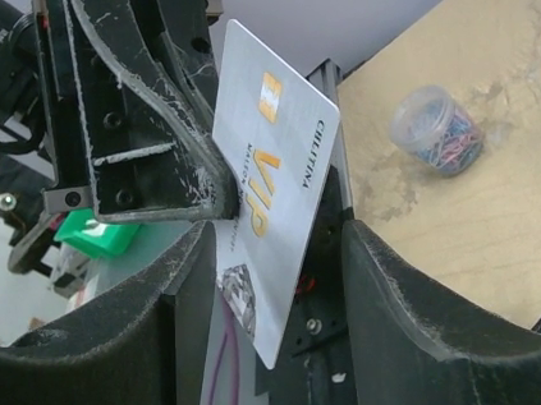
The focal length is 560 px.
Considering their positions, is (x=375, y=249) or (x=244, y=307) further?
(x=244, y=307)

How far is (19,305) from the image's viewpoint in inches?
107.81

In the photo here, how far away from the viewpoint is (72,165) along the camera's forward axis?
0.226 metres

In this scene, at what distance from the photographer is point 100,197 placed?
21.1cm

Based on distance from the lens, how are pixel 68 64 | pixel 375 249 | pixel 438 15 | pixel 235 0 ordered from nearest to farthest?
1. pixel 375 249
2. pixel 68 64
3. pixel 438 15
4. pixel 235 0

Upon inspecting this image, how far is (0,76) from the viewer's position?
0.909 ft

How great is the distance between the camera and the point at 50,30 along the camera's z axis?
0.211 meters

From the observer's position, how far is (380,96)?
60.0 centimetres

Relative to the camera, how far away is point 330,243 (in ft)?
1.685

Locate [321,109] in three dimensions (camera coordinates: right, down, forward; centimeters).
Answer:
(1.1, -2.0, 11.8)

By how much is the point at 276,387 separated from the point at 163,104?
0.364 metres

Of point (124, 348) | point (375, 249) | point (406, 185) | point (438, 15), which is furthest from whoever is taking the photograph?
point (438, 15)

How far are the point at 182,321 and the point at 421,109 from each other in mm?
391

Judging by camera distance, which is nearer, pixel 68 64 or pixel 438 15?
pixel 68 64

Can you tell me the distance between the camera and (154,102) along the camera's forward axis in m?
0.179

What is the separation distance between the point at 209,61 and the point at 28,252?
1726 mm

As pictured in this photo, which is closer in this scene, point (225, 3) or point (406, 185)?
point (406, 185)

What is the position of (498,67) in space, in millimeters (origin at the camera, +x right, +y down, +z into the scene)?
(202, -120, 482)

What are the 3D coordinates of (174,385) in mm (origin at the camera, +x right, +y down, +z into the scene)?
(-15, 28, 89)

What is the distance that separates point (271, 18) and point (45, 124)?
0.426 metres

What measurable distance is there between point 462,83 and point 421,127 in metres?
0.103

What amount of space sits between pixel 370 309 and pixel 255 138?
0.064 m

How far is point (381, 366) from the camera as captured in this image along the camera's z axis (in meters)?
0.086
